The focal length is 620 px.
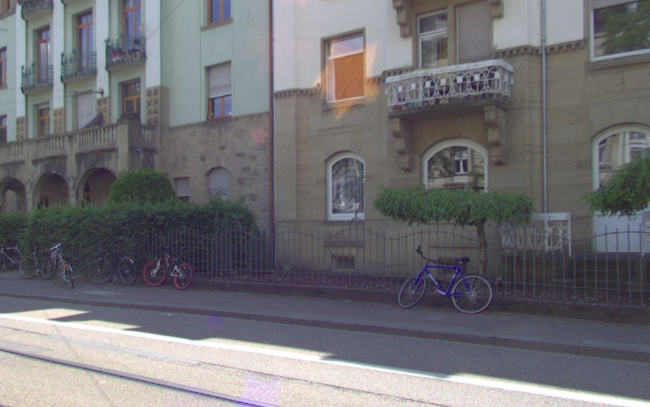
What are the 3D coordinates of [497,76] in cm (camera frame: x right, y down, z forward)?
(408, -298, 1581)

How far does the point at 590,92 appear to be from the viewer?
1599 cm

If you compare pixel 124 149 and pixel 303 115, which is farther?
pixel 124 149

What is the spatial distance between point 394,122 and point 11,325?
11160mm

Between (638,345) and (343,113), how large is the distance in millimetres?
12471

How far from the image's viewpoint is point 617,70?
619 inches

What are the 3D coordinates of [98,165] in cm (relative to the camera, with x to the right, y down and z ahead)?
(-843, -141, 2203)

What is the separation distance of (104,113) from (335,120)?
1061cm

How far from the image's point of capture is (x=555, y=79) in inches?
645

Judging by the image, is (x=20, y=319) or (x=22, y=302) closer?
(x=20, y=319)

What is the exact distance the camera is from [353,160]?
19.9 meters

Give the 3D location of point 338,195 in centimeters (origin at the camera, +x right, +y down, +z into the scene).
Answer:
(38, -24, 2014)

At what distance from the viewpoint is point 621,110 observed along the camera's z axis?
51.3 ft

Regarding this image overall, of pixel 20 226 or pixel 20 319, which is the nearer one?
pixel 20 319

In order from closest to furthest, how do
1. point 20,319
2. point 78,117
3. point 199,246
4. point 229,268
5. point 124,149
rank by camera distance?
point 20,319
point 229,268
point 199,246
point 124,149
point 78,117

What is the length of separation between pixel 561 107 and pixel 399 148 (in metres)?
4.00

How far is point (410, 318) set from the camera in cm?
1019

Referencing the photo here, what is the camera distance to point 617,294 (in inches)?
455

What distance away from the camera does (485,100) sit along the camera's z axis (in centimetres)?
1589

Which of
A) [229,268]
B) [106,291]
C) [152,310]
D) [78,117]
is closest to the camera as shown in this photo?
[152,310]

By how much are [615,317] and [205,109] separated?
16.1 metres

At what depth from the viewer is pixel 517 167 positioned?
16385 mm

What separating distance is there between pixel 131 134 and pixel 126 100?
3.36 metres
